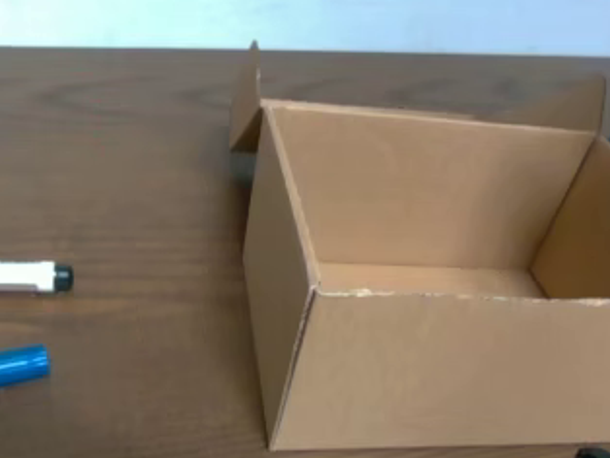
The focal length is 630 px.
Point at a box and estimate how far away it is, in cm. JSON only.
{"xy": [492, 365], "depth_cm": 25.3}
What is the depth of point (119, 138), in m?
0.466
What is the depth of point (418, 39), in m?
0.688
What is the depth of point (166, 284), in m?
0.352
